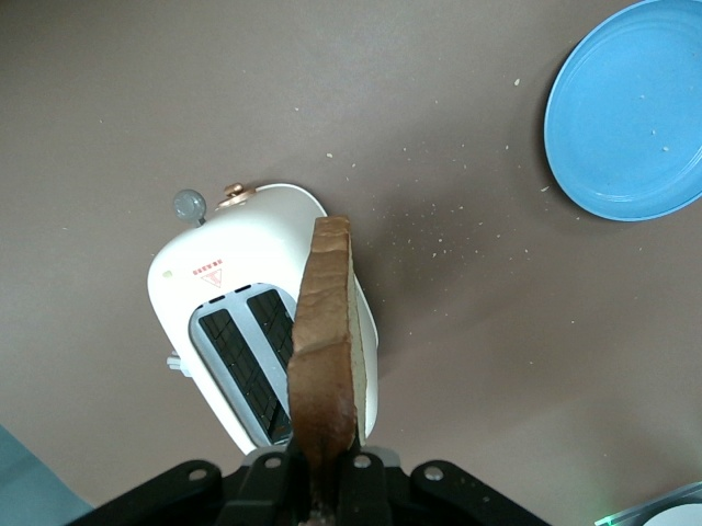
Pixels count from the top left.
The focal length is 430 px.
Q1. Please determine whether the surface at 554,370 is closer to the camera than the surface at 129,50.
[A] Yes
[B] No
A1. B

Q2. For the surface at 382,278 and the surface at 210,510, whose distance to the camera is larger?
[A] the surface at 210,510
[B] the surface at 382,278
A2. B

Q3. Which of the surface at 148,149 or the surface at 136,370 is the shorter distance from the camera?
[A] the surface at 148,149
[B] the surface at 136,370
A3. A

